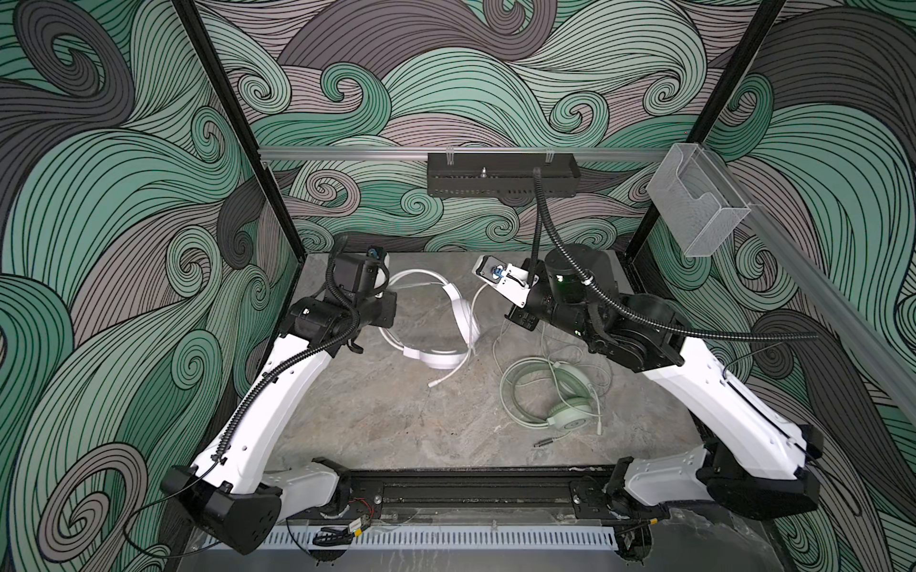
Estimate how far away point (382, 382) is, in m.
0.934
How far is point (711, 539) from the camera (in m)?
0.706
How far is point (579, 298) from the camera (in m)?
0.414
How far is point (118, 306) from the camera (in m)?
0.590
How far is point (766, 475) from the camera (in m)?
0.390
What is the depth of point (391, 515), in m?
0.734
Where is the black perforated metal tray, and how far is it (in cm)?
(508, 175), 98.0 cm
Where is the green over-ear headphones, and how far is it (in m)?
(572, 412), 0.786 m
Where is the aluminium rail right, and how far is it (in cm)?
(827, 281), 62.4 cm
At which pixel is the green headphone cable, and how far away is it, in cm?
(505, 380), 93.1 cm
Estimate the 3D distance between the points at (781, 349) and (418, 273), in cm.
77.0
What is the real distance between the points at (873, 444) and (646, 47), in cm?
87.1
